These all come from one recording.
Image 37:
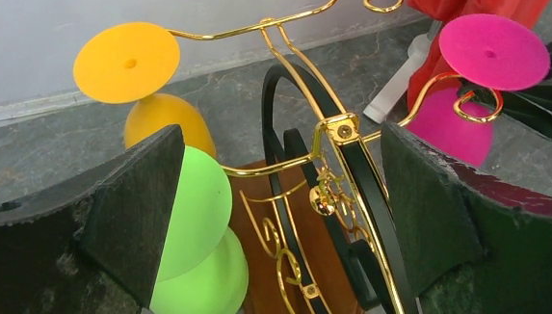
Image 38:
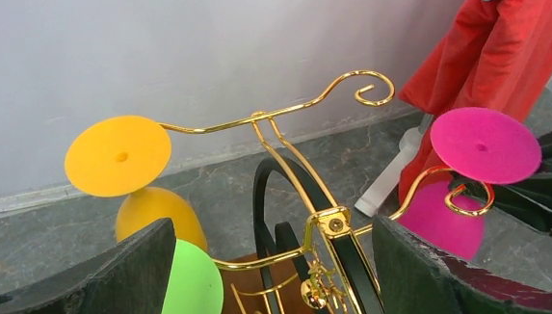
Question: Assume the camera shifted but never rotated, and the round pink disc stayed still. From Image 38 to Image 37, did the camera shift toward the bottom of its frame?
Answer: yes

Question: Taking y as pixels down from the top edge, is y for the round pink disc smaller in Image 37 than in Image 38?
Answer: yes

